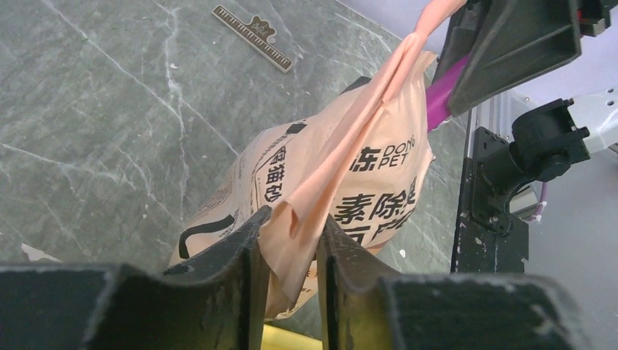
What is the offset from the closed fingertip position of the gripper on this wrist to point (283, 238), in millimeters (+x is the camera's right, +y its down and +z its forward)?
(-4, 6, -29)

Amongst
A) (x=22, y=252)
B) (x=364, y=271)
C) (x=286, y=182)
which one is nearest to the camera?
(x=364, y=271)

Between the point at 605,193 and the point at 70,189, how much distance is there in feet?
2.911

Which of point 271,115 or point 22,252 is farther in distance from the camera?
point 271,115

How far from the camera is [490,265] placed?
439mm

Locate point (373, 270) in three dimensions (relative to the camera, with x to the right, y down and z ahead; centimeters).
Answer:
(1.6, 2.3, 7.7)

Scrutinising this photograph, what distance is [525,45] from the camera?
0.195 m

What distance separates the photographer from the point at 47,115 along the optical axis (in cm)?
33.2

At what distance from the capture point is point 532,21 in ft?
0.623

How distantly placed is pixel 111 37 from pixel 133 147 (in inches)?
6.62

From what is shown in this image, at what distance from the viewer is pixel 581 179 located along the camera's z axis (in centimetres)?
61.5

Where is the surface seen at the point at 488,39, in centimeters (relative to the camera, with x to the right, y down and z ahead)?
(11.1, -8.5, 19.2)

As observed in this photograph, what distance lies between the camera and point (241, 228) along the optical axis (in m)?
0.113

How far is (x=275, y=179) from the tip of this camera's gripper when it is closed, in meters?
0.020

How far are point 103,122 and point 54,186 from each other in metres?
0.085

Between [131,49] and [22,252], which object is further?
[131,49]

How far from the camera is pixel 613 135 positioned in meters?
0.370

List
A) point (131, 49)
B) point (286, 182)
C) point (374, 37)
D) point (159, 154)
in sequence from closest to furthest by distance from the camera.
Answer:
point (286, 182), point (159, 154), point (131, 49), point (374, 37)

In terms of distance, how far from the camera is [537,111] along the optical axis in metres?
0.424

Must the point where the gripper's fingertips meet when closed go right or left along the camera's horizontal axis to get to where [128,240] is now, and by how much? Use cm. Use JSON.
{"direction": "left", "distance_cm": 17.0}

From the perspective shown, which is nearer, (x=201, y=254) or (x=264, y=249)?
(x=201, y=254)

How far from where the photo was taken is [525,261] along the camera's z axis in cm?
46.3

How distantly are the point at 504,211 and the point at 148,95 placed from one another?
1.754 feet

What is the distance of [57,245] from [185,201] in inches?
4.60

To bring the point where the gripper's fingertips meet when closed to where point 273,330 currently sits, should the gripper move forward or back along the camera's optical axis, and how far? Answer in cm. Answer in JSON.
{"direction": "forward", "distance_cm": 8.5}

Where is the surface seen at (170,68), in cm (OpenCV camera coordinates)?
(-18.1, -14.2, 41.1)

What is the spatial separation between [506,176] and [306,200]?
0.459m
